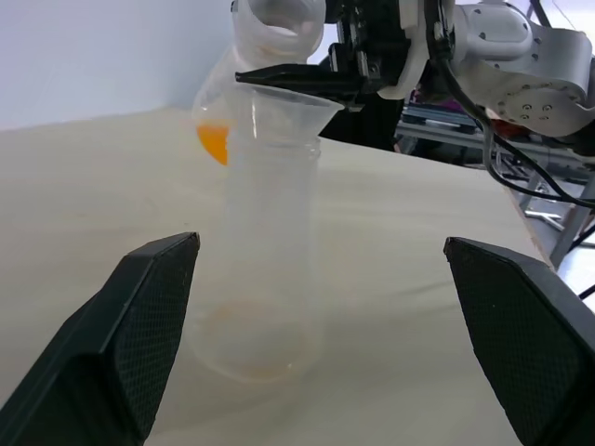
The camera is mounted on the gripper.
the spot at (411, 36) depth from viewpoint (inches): 8.0
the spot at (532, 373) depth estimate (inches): 2.6
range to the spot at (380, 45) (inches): 8.0
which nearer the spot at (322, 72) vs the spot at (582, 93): spot at (322, 72)
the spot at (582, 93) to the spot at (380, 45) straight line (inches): 5.8
